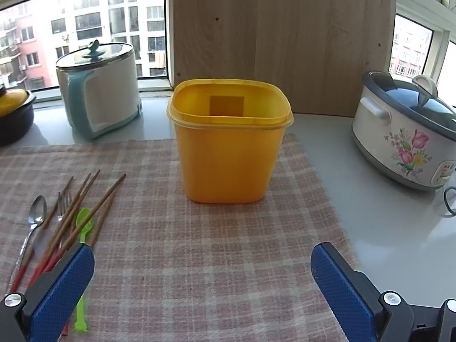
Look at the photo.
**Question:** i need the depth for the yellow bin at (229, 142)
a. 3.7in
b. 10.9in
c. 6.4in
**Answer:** b

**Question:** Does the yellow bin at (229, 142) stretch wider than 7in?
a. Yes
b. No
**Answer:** b

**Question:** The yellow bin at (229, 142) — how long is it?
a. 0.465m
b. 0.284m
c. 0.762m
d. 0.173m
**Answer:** d

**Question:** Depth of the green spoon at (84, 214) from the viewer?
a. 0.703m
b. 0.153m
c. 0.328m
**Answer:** c

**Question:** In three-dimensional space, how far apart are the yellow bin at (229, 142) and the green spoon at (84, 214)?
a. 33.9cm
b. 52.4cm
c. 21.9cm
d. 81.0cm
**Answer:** c

